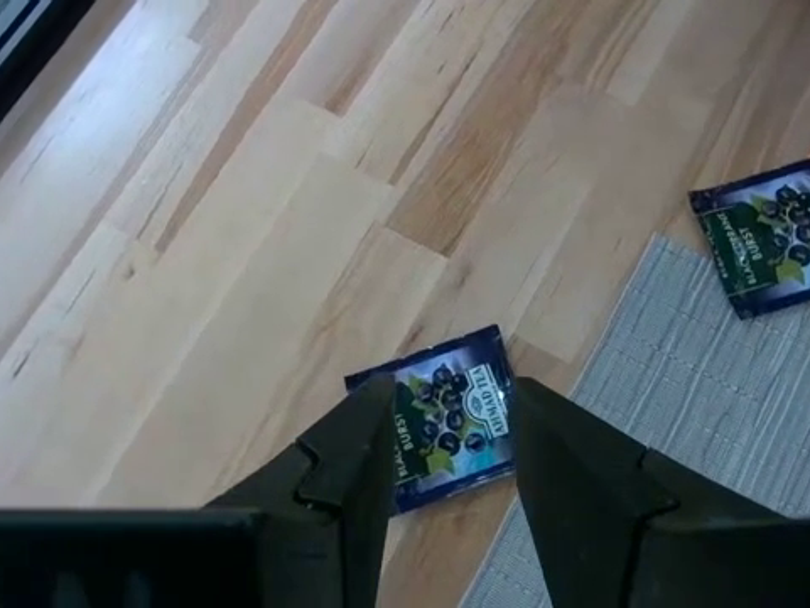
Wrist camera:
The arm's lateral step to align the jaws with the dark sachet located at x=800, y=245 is 168 mm right.
